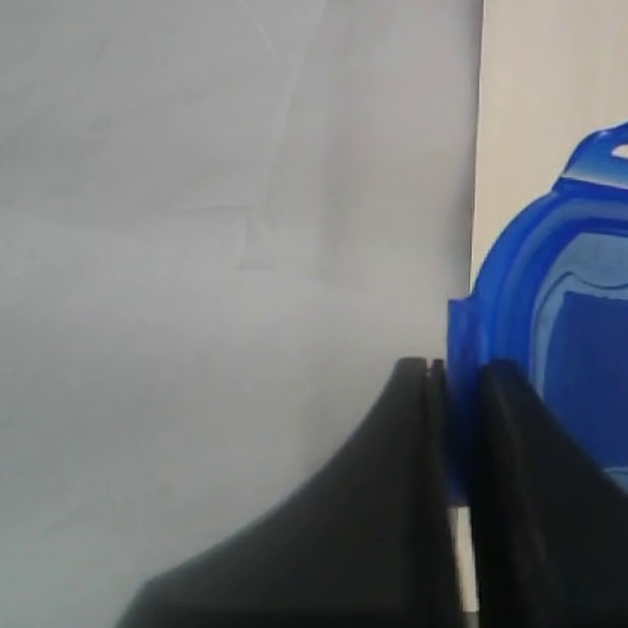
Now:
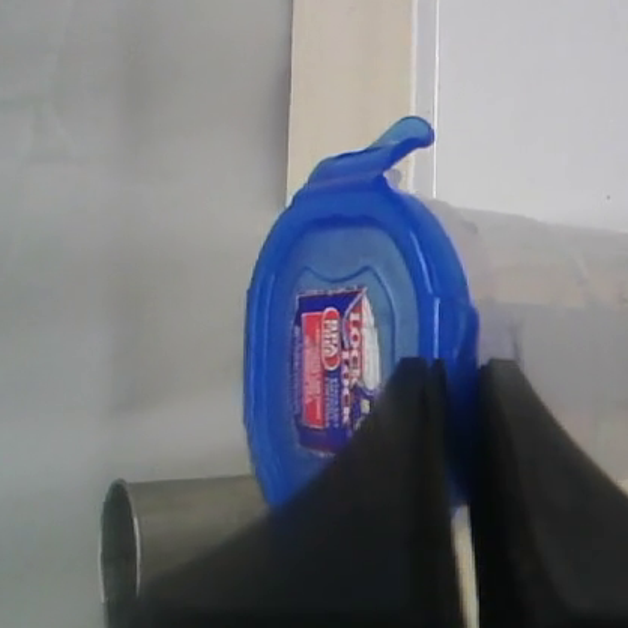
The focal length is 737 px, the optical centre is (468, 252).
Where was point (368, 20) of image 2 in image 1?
[578, 126]
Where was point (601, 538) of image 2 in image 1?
on the gripper
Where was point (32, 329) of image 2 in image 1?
[228, 441]
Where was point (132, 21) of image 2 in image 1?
[336, 133]
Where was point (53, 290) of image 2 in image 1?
[250, 399]
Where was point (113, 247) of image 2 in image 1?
[308, 355]
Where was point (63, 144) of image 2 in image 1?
[269, 250]
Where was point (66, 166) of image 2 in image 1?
[271, 271]
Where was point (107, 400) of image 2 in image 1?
hidden
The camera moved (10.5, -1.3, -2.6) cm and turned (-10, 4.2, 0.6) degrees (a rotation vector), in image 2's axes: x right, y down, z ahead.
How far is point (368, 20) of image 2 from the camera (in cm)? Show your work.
In image 1: (578, 126)
Lens distortion: small
Without the rotation = (578, 126) rotated by (10, -4.2, -0.6) degrees = (525, -11)
Parallax in x = 525 - 368 = 157 px
Pixels from centre = 525 - 468 = 57 px
Depth = (focal length · move right - pixels from centre · move ahead) / parallax = (737 · 10.5 - 57 · (-2.6)) / 157 = (7738.5 - (-148.2)) / 157 = 7886.7 / 157 = 50.2 cm
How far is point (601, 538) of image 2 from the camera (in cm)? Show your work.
In image 1: it moves with the camera, so can't triangulate
Estimated depth ≈ 6.8 cm
